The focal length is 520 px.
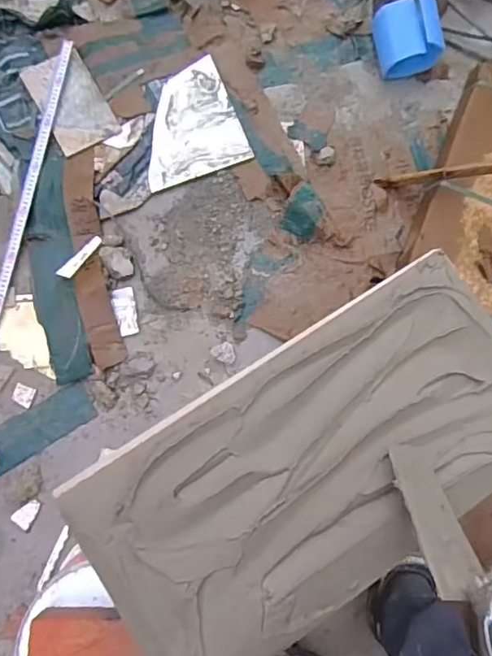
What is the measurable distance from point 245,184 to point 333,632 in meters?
0.976

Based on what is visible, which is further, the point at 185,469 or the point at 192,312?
the point at 192,312

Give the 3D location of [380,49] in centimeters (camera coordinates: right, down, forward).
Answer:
(31.9, -65.5, 122.2)

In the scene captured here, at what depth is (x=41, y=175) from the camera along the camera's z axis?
1209 millimetres

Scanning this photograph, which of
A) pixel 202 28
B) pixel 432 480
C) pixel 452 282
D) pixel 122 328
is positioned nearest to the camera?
pixel 432 480

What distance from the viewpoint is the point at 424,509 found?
584mm

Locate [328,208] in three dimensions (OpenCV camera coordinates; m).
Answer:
(0.191, -0.274, 1.186)

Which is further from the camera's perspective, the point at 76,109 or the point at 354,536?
the point at 76,109

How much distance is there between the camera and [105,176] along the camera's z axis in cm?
119.7

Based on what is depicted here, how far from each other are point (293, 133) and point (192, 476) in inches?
34.48

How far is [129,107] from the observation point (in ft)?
4.029

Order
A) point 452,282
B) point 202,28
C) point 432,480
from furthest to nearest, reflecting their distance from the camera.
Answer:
1. point 202,28
2. point 452,282
3. point 432,480

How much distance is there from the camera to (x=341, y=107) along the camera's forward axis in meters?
1.230

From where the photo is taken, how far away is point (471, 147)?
1159 millimetres

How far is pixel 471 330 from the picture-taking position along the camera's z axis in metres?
0.693

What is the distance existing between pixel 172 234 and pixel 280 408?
64.6 centimetres

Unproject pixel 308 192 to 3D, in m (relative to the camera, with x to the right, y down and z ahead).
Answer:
(0.141, -0.303, 1.159)

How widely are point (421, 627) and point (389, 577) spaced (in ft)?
0.462

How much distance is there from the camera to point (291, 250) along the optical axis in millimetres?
1165

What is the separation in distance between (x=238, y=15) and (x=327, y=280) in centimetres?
67.5

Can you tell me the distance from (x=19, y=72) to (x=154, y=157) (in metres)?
0.380

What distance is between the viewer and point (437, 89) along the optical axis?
1.242 meters

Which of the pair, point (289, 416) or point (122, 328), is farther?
point (122, 328)
